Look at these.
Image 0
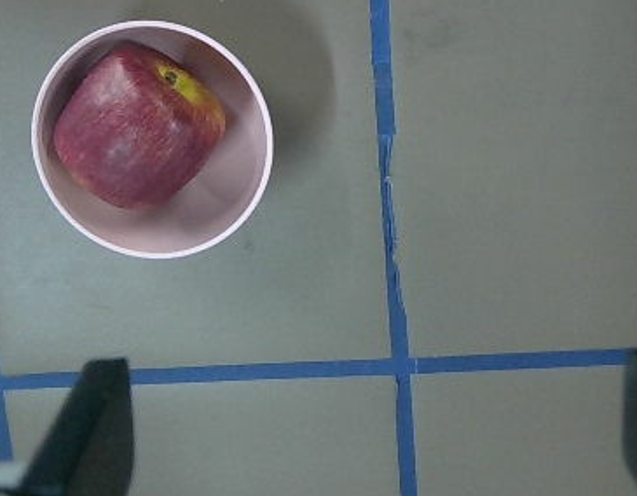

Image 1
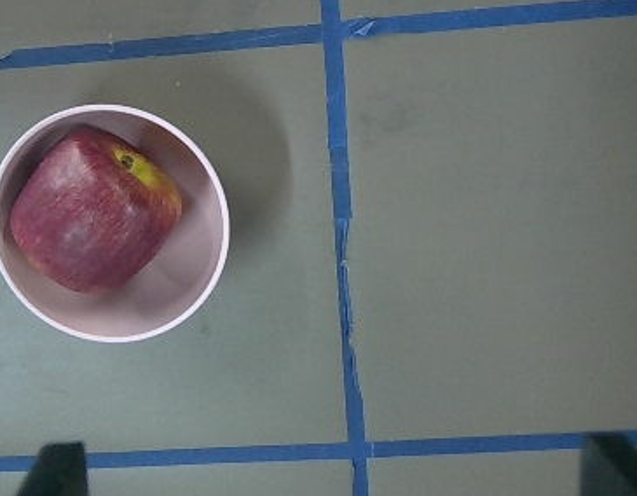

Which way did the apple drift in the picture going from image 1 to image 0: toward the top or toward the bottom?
Toward the top

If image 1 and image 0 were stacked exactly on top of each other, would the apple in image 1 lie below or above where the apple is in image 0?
Below

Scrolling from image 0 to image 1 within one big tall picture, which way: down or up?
Up

